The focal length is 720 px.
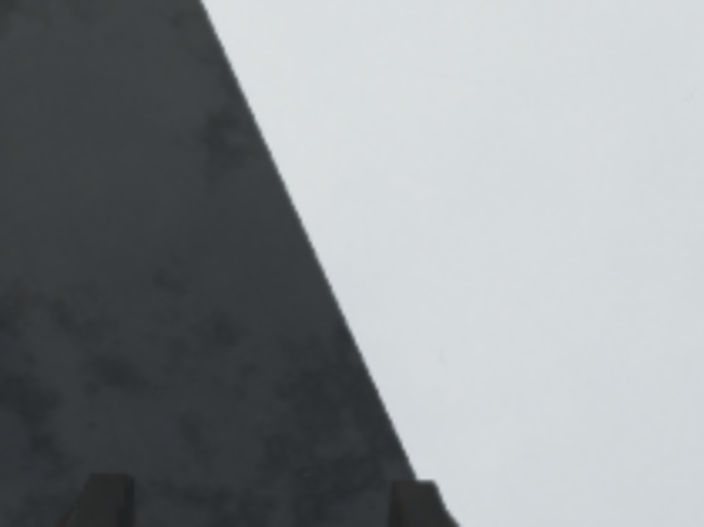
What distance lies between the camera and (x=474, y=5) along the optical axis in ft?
0.578

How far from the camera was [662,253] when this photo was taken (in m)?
0.197

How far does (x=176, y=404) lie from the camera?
0.190 meters

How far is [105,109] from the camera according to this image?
0.558 feet

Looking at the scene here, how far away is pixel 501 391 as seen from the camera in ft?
0.660

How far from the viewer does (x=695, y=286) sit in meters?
0.200

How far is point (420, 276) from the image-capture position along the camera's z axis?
0.624 ft
